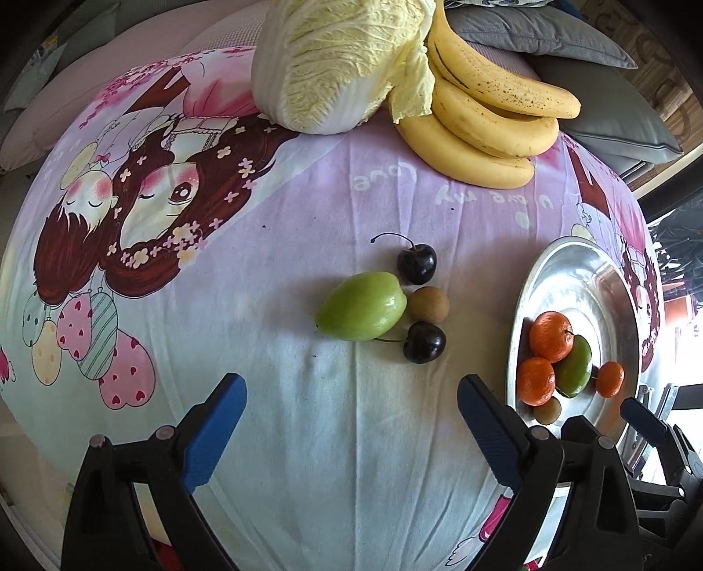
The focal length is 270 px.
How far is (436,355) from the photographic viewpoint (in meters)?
0.17

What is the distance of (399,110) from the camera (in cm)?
14.0

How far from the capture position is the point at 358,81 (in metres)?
0.13

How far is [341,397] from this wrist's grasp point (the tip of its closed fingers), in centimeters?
4.4

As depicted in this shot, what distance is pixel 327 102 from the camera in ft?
0.49

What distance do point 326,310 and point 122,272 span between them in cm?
17.7

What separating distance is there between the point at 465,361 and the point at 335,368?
92mm

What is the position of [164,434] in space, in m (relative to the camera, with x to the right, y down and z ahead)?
(-0.059, 0.042, 0.063)

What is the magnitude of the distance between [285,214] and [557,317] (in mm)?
223

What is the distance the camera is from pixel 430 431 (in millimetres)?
165

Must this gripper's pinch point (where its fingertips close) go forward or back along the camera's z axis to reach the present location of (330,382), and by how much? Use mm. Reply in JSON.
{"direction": "forward", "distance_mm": 36}

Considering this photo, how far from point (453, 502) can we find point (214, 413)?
0.18m

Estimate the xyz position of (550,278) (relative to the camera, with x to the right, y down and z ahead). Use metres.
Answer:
(0.183, -0.022, 0.196)

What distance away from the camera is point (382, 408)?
0.17 m

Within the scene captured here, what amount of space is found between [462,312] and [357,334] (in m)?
0.09

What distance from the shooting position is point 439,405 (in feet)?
0.56

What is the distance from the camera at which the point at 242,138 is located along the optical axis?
0.19 meters

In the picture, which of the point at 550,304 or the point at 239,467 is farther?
the point at 550,304

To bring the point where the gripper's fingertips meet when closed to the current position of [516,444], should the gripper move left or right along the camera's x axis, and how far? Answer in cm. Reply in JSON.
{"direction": "right", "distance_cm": 5.0}

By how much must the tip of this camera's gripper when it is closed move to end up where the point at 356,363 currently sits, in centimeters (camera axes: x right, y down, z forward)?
(0.5, 0.5, 4.0)

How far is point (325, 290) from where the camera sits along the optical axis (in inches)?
6.99

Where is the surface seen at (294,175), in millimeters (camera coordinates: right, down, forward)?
(-44, -99, 191)

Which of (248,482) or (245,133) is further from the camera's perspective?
(245,133)

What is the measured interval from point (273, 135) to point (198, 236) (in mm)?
110

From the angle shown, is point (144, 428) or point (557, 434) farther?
point (557, 434)
